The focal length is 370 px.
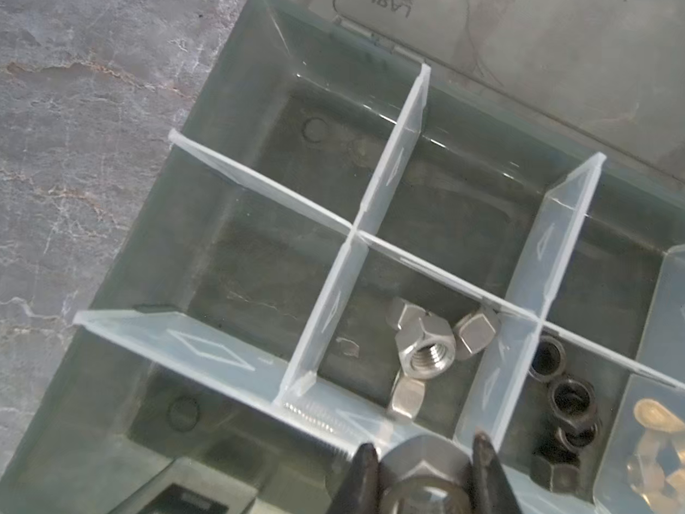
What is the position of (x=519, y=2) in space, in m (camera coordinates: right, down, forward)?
(0.099, -0.132, 0.190)

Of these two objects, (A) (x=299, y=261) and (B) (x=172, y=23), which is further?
(B) (x=172, y=23)

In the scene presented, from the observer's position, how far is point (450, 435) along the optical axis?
0.550 ft

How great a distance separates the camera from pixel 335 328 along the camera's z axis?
0.182 meters

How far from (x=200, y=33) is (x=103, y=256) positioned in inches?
4.64

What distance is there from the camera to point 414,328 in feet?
0.489

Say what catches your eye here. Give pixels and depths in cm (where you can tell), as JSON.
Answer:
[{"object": "silver screw", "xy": [425, 511]}, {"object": "clear wall", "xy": [204, 346]}, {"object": "open case", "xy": [56, 451], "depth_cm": 16.3}]

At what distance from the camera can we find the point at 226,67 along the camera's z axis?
0.525ft

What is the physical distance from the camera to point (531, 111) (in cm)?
18.1

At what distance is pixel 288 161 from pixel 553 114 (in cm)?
14.2

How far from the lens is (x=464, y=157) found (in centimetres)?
18.1

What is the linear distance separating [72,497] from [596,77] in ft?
0.966

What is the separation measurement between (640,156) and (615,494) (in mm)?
157

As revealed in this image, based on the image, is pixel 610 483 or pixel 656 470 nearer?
pixel 656 470

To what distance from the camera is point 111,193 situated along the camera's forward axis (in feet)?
0.690

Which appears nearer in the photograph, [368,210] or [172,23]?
[368,210]

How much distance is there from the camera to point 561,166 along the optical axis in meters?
0.150

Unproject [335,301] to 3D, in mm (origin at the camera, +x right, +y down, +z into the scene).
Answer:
(-1, 17, 153)
